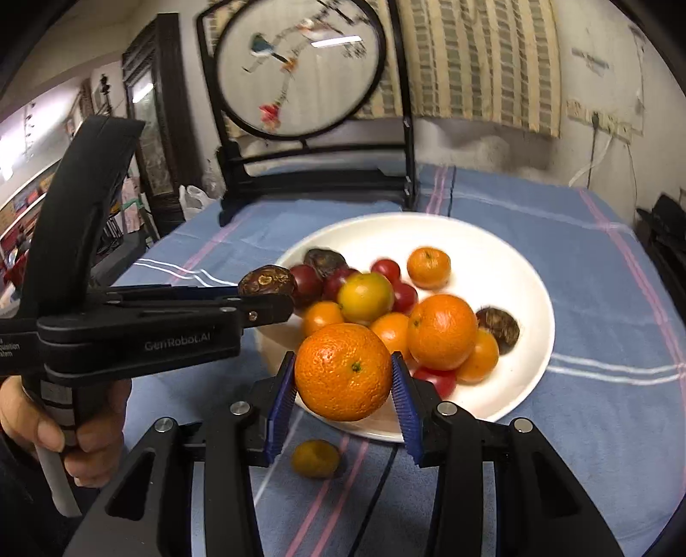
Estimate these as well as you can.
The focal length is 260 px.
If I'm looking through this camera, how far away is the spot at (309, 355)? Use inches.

Approximately 4.2 in.

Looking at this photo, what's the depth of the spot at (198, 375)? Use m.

Approximately 0.205 m.

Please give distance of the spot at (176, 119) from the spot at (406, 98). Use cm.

Approximately 145.8 cm.

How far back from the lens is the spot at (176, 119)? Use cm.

Approximately 102.4 cm.

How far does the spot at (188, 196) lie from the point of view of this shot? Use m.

Approximately 1.037 m.

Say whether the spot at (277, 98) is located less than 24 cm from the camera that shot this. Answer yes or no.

No.

